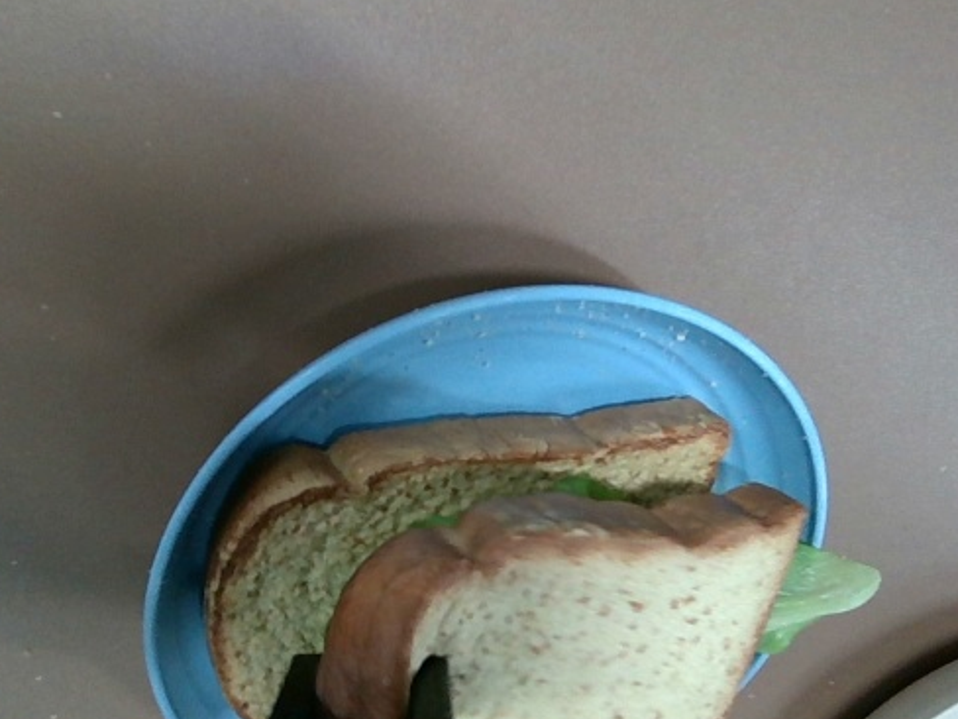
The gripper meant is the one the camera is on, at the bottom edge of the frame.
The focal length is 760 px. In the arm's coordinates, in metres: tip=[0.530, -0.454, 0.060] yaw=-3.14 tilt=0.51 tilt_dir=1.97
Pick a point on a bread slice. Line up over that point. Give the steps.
Bread slice: at (313, 511)
Where the gripper would land: (341, 565)
Offset right in the image ≈ -0.005 m
Offset up in the image ≈ 0.019 m
Image right, in the arm's axes = (cos(yaw), sin(yaw)) = (cos(-3.14), sin(-3.14)) = (-1.000, -0.002)
Image up, in the arm's axes = (-sin(yaw), cos(yaw)) = (0.002, -1.000)
Move = offset right × image right + offset up × image up = -0.005 × (-1.000, -0.002) + 0.019 × (0.002, -1.000) = (0.005, -0.019) m
Goal = tip + move = (0.530, -0.454) + (0.005, -0.019) = (0.535, -0.473) m
Distance to move = √(0.005² + (-0.019)²) = 0.01965 m
Lined up already (within 0.02 m)? 0.01965 < 0.02, so yes
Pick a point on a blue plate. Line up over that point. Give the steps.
Blue plate: at (542, 348)
Where the gripper would land: (341, 565)
Offset right in the image ≈ 0.059 m
Offset up in the image ≈ 0.047 m
Image right, in the arm's axes = (cos(yaw), sin(yaw)) = (cos(-3.14), sin(-3.14)) = (-1.000, -0.002)
Image up, in the arm's axes = (-sin(yaw), cos(yaw)) = (0.002, -1.000)
Move = offset right × image right + offset up × image up = 0.059 × (-1.000, -0.002) + 0.047 × (0.002, -1.000) = (-0.059, -0.047) m
Goal = tip + move = (0.530, -0.454) + (-0.059, -0.047) = (0.471, -0.501) m
Distance to move = √((-0.059)² + (-0.047)²) = 0.075 m
Lined up already (within 0.02 m)? 0.075 ≥ 0.02, so no
